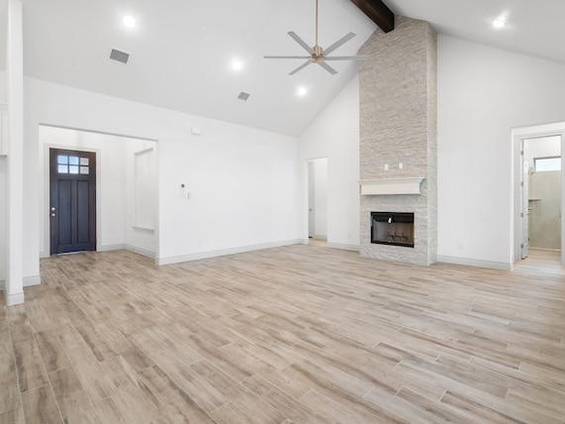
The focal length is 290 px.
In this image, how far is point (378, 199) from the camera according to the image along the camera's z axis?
6103 millimetres

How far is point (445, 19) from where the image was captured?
189 inches

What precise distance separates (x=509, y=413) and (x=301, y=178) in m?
7.31

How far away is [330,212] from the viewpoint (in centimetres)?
773

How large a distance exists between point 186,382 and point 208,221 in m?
4.76

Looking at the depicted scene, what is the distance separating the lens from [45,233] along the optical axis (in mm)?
6583

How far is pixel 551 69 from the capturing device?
4.51 m

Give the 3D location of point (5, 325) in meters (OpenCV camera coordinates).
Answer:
(-2.83, 1.16, 2.94)

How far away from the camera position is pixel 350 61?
669cm

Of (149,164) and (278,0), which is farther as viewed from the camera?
(149,164)

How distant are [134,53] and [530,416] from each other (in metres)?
6.03

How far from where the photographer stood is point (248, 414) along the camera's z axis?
1.66 meters

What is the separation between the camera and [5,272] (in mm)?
4121

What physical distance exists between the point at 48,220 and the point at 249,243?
4646mm

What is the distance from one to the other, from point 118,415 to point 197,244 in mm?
4755

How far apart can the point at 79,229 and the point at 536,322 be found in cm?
875

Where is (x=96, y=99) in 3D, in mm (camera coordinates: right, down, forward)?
(-3196, -1930, 4935)

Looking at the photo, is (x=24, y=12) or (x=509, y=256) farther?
(x=509, y=256)

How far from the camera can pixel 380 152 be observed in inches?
235

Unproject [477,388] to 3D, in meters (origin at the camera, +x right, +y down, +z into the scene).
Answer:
(1.28, 1.16, 1.86)

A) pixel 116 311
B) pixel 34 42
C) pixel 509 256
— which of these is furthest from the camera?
pixel 509 256

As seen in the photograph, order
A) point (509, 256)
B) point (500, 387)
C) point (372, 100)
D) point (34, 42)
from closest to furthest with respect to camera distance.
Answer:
point (500, 387), point (34, 42), point (509, 256), point (372, 100)

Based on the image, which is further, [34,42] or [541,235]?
[541,235]
